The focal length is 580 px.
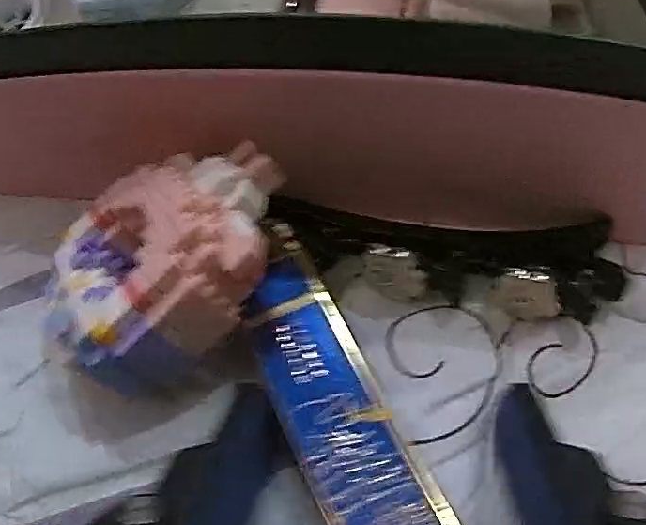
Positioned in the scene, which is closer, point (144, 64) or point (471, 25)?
point (471, 25)

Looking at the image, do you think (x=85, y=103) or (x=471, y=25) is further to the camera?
(x=85, y=103)

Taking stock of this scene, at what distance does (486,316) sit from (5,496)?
122 millimetres

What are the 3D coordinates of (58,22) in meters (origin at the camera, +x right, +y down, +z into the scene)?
(-0.091, -0.079, 0.169)

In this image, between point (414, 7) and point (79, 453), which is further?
point (414, 7)

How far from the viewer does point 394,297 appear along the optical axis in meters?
0.136

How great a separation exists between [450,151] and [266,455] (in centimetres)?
7.7

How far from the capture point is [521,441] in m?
0.099

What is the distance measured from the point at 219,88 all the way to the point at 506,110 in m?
0.063

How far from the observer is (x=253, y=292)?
12.8 centimetres

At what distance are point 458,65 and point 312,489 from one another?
8.7 centimetres

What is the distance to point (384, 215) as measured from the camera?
147 mm

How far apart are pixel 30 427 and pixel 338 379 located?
7.7 cm

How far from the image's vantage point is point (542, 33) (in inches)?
4.00

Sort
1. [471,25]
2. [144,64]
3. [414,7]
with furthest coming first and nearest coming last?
1. [414,7]
2. [144,64]
3. [471,25]

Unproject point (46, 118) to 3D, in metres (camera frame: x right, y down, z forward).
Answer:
(-0.076, -0.038, 0.141)

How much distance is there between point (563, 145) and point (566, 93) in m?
0.014

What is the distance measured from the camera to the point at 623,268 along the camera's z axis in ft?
0.408

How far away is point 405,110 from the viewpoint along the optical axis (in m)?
0.121

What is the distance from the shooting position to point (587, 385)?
118 mm

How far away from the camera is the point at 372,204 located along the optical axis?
14.5 centimetres

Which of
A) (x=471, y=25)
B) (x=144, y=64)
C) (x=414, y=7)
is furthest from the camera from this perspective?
(x=414, y=7)

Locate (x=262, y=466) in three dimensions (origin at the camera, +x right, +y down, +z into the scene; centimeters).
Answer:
(-1.3, 4.1, 11.1)
